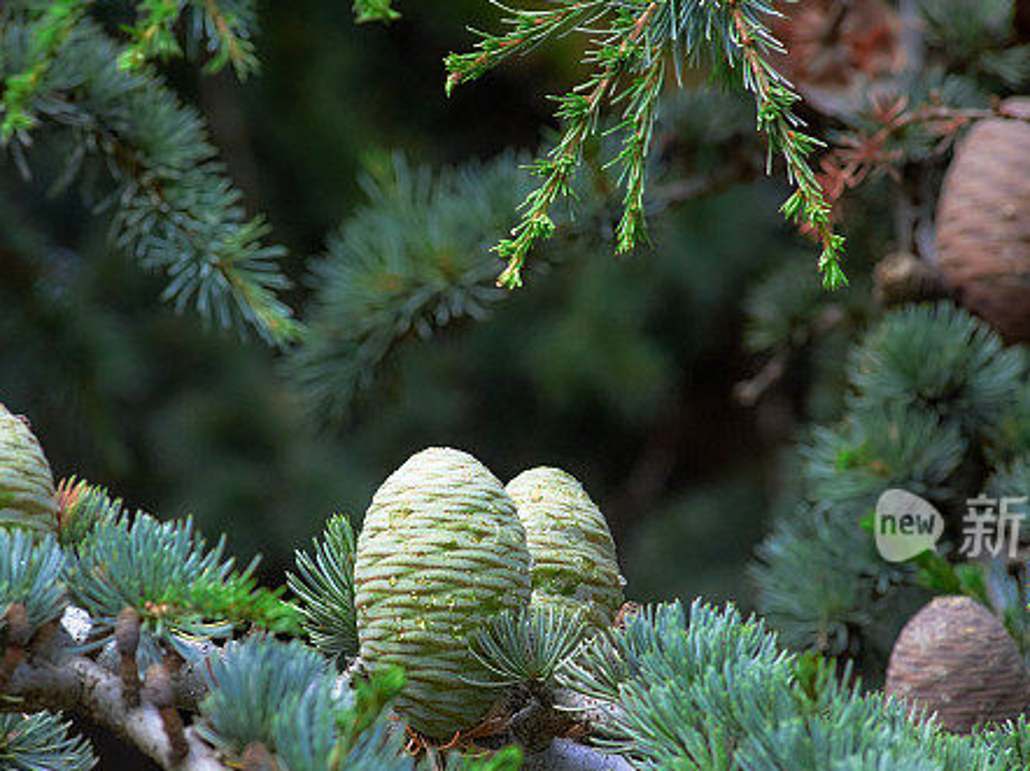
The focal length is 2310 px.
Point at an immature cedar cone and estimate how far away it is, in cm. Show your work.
Pixel: (436, 581)
Endpoints: (427, 737), (448, 448)
Size in the image = √((448 − 427)² + (737 − 448)²) = 290 px
Actual size ≈ 7.0 cm
Distance from the camera = focal length × actual size / size in the image = 2310 × 7.0 / 290 = 55.8 cm
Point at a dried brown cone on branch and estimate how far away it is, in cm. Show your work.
Pixel: (1017, 220)
Endpoints: (1012, 341), (1021, 98)
Size in the image = √((1021 − 1012)² + (341 − 98)²) = 243 px
Actual size ≈ 8.7 cm
Distance from the camera = focal length × actual size / size in the image = 2310 × 8.7 / 243 = 82.7 cm
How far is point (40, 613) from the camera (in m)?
0.521
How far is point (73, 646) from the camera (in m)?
0.529
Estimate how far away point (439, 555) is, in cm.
55.3
